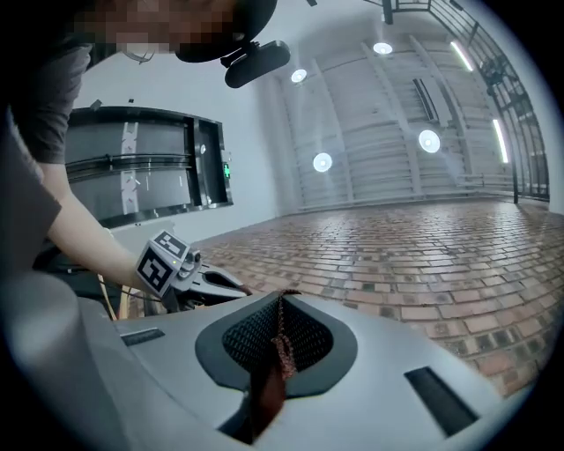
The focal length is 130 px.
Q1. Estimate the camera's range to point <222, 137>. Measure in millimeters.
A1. 2539

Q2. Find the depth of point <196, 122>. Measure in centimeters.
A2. 206.0

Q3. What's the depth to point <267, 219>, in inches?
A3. 144.8

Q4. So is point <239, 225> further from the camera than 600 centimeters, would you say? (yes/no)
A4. no

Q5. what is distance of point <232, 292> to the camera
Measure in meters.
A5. 0.216

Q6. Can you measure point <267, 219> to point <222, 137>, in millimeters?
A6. 2337

